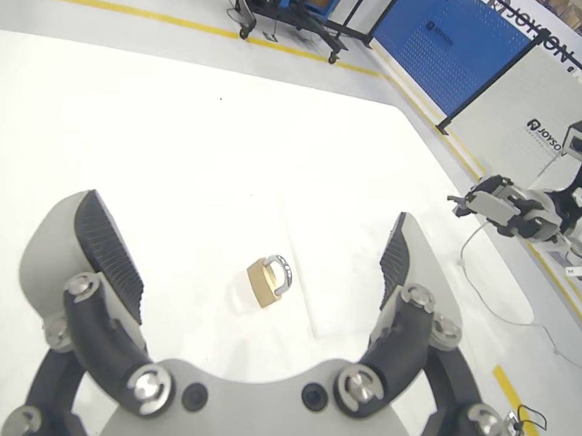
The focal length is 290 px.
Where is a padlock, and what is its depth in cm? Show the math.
Location: (267, 283)
Edge pixels: (260, 258), (280, 298)
Span in the image = √((280 - 260)² + (298 - 258)²) = 45 px
Physical span ≈ 4.4 cm
Distance from the camera = focal length · physical span / span in the image = 290 · 4.4 / 45 = 28.4 cm
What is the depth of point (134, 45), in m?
1.520
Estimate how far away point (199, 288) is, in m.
0.280
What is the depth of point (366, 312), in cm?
36.0
